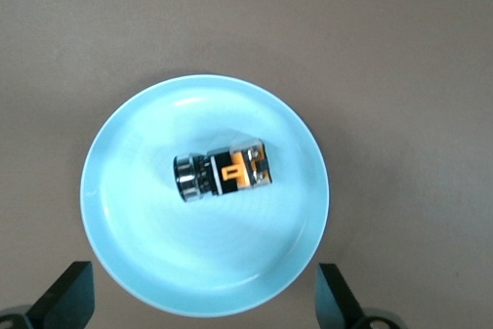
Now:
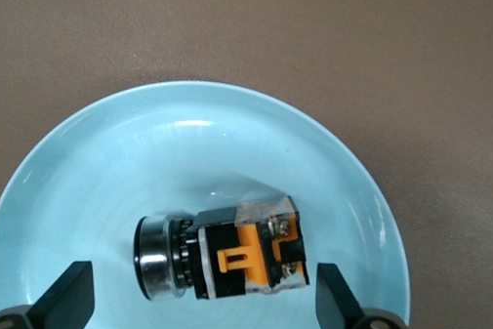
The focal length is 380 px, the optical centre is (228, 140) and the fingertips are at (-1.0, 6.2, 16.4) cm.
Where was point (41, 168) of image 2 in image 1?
[110, 133]
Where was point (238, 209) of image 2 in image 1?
[230, 146]
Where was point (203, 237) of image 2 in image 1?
[213, 160]
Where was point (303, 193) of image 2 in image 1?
[267, 137]
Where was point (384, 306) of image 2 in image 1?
[315, 195]
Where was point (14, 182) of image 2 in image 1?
[95, 142]
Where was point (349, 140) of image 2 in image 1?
[292, 103]
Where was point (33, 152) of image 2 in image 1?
[106, 124]
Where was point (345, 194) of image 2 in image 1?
[290, 135]
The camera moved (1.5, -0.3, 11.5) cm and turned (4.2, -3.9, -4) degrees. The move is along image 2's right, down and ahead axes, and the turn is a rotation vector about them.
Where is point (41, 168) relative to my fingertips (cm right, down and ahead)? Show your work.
Same point in image 1: (110, 133)
Lens distortion: small
Corrected for the turn = (110, 133) rotated by (-4.2, 3.9, 4) degrees = (138, 154)
Disparity in x = 138 - 41 = 97 px
Pixels from centre = 138 - 228 = -90 px
Depth = (focal length · move right - pixels from centre · move ahead) / disparity = (380 · 1.5 - (-90) · 11.5) / 97 = (570 - (-1035)) / 97 = 1605 / 97 = 16.5 cm
Right of the camera = (x - centre x) · depth / focal length = (41 - 228) · 16.5 / 380 = -8.1 cm
Down from the camera = (y - centre y) · depth / focal length = (168 - 140) · 16.5 / 380 = 1.2 cm
From the fingertips = (right, down, depth) - fingertips = (-8.1, 1.2, 16.5) - (-1.0, 6.2, 16.4) = (-7.1, -5.0, 0.1) cm
Between the fingers? no
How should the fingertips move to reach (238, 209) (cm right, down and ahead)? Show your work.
Same point in image 1: (230, 146)
Lens distortion: small
Corrected for the turn = (230, 146) rotated by (-4.2, 3.9, 4) degrees = (255, 175)
Disparity in y = 175 - 209 = -34 px
Pixels from centre = 175 - 140 = 35 px
Depth = (focal length · move down - pixels from centre · move ahead) / disparity = (380 · (-0.3) - 35 · 11.5) / (-34) = (-114 - 402.5) / (-34) = -516.5 / (-34) = 15.2 cm
Right of the camera = (x - centre x) · depth / focal length = (238 - 228) · 15.2 / 380 = 0.4 cm
Down from the camera = (y - centre y) · depth / focal length = (209 - 140) · 15.2 / 380 = 2.8 cm
From the fingertips = (right, down, depth) - fingertips = (0.4, 2.8, 15.2) - (-1.0, 6.2, 16.4) = (1.4, -3.4, -1.2) cm
Between the fingers? no
